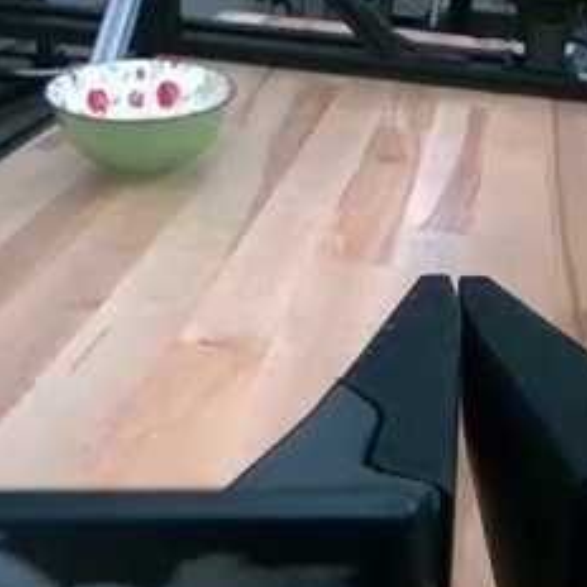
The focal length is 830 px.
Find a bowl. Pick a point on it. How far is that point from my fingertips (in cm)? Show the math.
Where the fingertips would meet: pixel (477, 326), depth ≈ 10.9 cm
Bowl: pixel (127, 120), depth ≈ 49.4 cm
Ahead = object depth - fingertip depth = 49.4 - 10.9 = 38.5 cm
Right of the fingertips ≈ -17.2 cm
Down from the fingertips ≈ -5.8 cm
Total distance = sqrt(ahead^2 + right^2 + down^2) = sqrt(38.5^2 + (-17.2)^2 + (-5.8)^2) = 42.6 cm
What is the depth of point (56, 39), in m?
0.816
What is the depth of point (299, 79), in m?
0.747
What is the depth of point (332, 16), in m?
0.885
